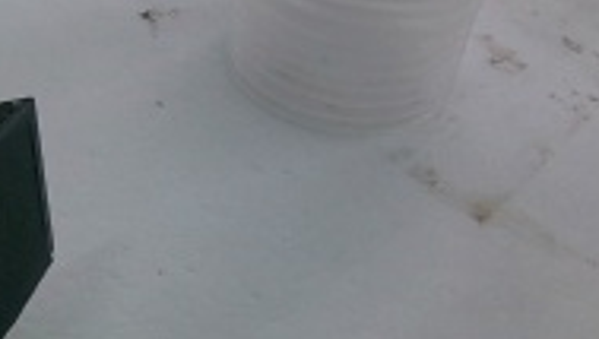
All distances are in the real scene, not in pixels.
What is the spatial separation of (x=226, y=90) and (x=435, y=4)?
0.064 m

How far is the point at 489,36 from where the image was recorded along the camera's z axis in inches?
9.40

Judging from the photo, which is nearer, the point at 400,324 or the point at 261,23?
the point at 400,324

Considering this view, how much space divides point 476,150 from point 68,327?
0.380 ft

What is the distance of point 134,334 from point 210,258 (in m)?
0.024

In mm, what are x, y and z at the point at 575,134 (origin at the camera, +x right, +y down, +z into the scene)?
(82, -11, 205)

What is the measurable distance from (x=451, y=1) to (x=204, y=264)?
0.088 meters

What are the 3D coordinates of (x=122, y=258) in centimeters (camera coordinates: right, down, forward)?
(-3.8, 1.9, 14.9)

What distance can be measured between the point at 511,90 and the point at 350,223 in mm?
83

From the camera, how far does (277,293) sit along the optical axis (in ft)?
0.487

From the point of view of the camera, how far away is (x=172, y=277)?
0.484ft

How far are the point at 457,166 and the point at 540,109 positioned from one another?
44mm

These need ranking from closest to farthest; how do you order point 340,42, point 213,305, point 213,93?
point 213,305
point 340,42
point 213,93

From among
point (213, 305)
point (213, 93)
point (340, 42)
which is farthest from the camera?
point (213, 93)

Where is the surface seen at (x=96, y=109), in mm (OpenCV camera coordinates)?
(-54, -16, 183)

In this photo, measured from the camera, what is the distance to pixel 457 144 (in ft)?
0.634

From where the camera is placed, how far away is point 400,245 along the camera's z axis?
0.163 meters

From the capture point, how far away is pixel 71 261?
146 millimetres

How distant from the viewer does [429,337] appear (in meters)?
0.146

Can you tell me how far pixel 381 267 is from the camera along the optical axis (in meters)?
0.158

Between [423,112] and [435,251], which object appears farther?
[423,112]

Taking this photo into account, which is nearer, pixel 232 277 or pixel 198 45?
pixel 232 277

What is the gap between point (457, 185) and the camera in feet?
0.594
